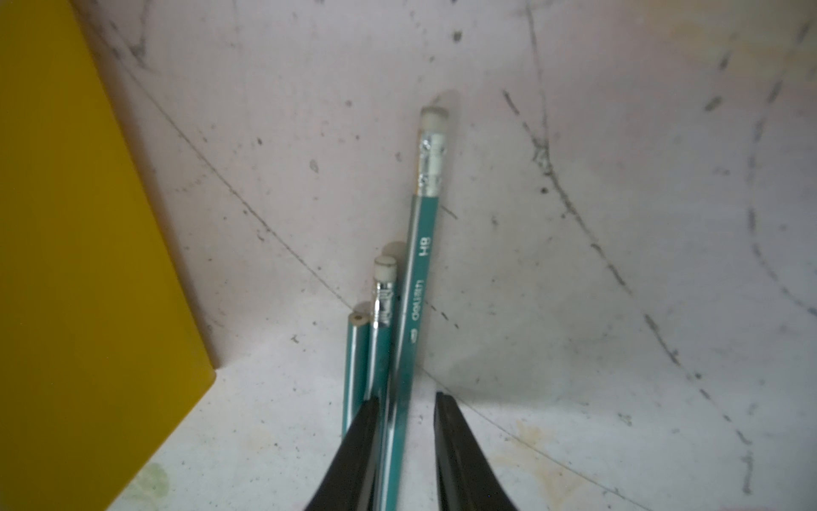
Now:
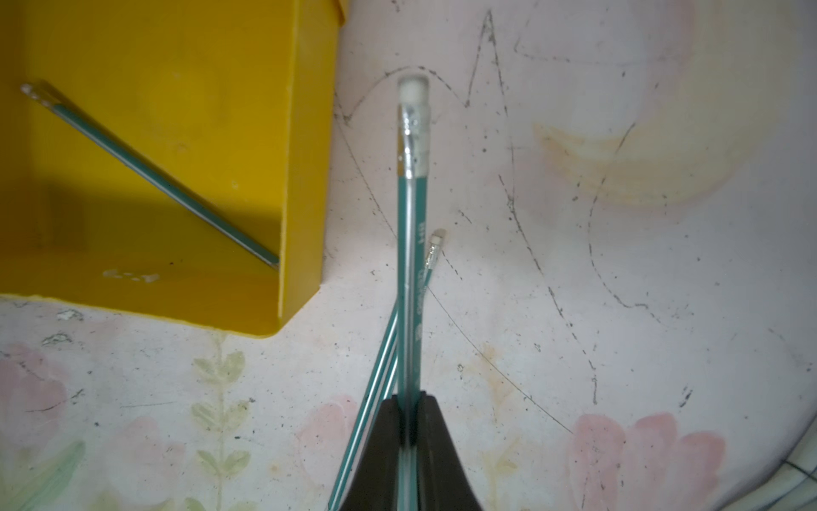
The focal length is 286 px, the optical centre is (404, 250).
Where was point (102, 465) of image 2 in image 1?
out of view
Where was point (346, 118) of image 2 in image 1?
[137, 50]
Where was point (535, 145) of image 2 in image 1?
out of view
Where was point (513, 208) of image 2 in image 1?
[549, 164]
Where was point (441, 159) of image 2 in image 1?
[361, 88]
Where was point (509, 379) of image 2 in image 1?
[573, 468]
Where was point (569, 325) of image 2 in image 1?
[695, 376]
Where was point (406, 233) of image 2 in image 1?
moved
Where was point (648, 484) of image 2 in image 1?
out of view
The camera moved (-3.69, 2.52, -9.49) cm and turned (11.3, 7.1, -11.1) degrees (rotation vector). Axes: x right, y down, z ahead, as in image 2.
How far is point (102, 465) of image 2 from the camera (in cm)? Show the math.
In image 1: out of view, so can't triangulate
Depth by eye: about 20.6 cm
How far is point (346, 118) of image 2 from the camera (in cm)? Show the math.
In image 1: (137, 50)
Lens distortion: small, but non-square pixels can throw off triangulation
Depth by eye: about 17.2 cm
